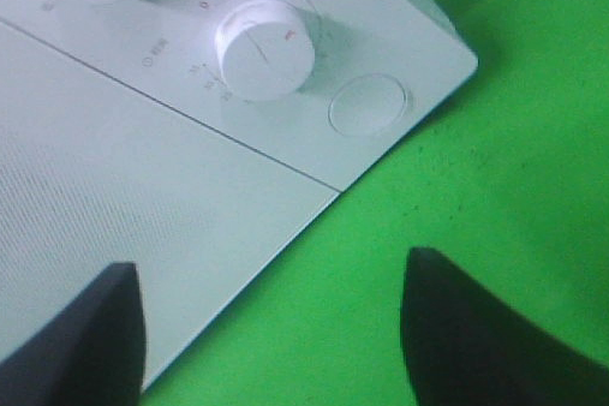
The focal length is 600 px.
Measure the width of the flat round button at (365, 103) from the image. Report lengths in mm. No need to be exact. Close to 34 mm.
